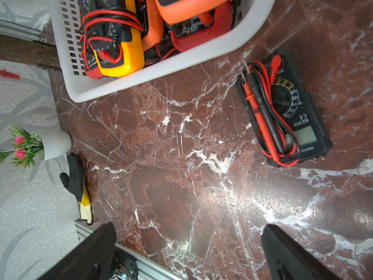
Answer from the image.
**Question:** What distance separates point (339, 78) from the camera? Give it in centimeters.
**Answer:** 16.9 centimeters.

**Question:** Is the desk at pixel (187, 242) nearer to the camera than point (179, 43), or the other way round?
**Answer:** Point (179, 43).

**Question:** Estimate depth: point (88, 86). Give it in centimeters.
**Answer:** 30.7 centimeters.

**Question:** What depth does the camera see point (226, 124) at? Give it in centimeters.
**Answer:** 24.6 centimeters.

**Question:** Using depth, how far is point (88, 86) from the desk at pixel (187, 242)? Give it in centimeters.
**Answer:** 35.9 centimeters.

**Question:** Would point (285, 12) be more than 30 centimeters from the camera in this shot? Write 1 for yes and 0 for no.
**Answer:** 0

